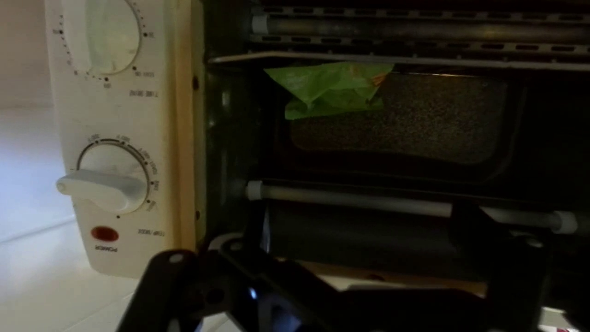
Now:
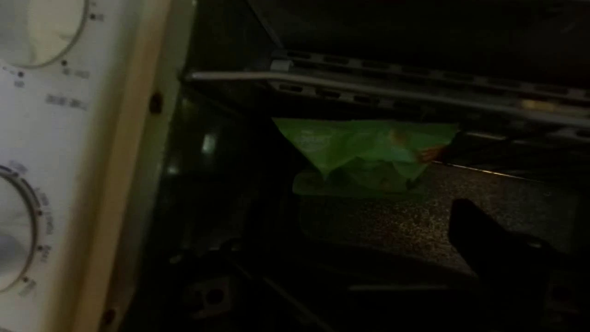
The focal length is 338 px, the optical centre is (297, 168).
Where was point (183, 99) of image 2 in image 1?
[208, 74]
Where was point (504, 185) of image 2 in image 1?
[450, 83]
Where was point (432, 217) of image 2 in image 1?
[397, 117]
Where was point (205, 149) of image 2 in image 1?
[224, 102]
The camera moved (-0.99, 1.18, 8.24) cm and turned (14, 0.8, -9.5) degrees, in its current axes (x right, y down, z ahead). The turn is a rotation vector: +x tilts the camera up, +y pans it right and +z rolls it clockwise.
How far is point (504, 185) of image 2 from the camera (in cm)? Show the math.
In image 1: (450, 83)
Lens distortion: small
Corrected for the turn = (450, 83) rotated by (-14, -0.8, 9.5) degrees = (446, 192)
Shift in x = 446 - 504 = -58 px
Pixels from centre = 446 - 297 = 149 px
Depth = (focal length · move right - pixels from centre · move ahead) / shift = (338 · (-0.99) - 149 · 8.24) / (-58) = (-334.62 - 1227.76) / (-58) = -1562.38 / (-58) = 26.9 cm
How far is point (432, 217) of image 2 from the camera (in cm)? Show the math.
In image 1: (397, 117)
Lens distortion: small
Corrected for the turn = (397, 117) rotated by (-14, -0.8, 9.5) degrees = (392, 216)
Shift in x = 392 - 432 = -40 px
Pixels from centre = 392 - 297 = 95 px
Depth = (focal length · move right - pixels from centre · move ahead) / shift = (338 · (-0.99) - 95 · 8.24) / (-40) = (-334.62 - 782.8) / (-40) = -1117.42 / (-40) = 27.9 cm
